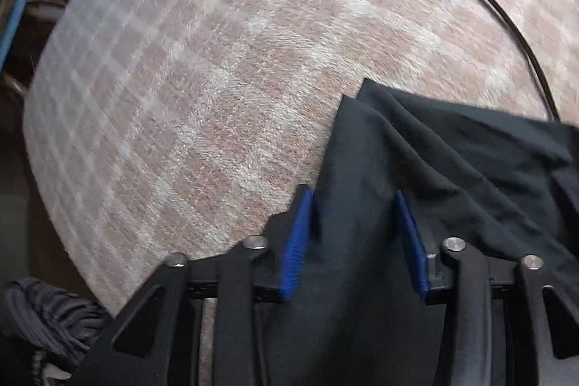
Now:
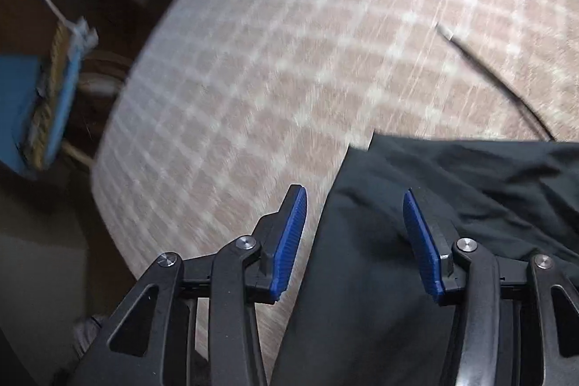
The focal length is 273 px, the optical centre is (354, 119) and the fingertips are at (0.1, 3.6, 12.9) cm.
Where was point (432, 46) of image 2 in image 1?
out of view
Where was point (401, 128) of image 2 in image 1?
[389, 48]
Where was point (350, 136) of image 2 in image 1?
[320, 46]
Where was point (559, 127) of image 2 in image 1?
[566, 87]
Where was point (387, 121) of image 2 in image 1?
[371, 36]
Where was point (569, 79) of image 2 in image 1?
[576, 42]
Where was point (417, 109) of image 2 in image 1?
[410, 29]
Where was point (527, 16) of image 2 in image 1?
out of view
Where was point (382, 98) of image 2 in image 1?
[367, 10]
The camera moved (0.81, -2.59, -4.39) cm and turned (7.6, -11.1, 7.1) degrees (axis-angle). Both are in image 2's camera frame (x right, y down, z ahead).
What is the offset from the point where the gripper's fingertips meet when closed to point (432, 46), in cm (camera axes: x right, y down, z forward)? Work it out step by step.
In image 1: out of view, so can't triangulate
Estimated depth: about 18.1 cm
Right of the camera: about 5.5 cm
Down from the camera: about -5.1 cm
From the fingertips = (right, down, depth) - fingertips = (5.5, -5.1, 18.1) - (0.1, 3.6, 12.9) = (5.4, -8.7, 5.2) cm
If I closed now, would that point be between the fingertips? no
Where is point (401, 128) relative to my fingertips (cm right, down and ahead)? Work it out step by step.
In image 1: (389, 48)
Lens distortion: small
Corrected for the turn = (389, 48) rotated by (-7.6, 11.1, -7.1) degrees = (436, 76)
Parallax in y = 76 - 128 = -52 px
Pixels from centre = 76 - 119 = -43 px
Depth = (focal length * move down - pixels from centre * move ahead) / parallax = (273 * (-2.59) - (-43) * (-4.39)) / (-52) = (-707.07 - 188.77) / (-52) = -895.84 / (-52) = 17.2 cm
Right of the camera = (x - centre x) * depth / focal length = (401 - 354) * 17.2 / 273 = 3.0 cm
Down from the camera = (y - centre y) * depth / focal length = (128 - 119) * 17.2 / 273 = 0.6 cm
From the fingertips = (right, down, depth) - fingertips = (3.0, 0.6, 17.2) - (0.1, 3.6, 12.9) = (2.9, -3.0, 4.3) cm
If I closed now, would that point be between the fingertips? no
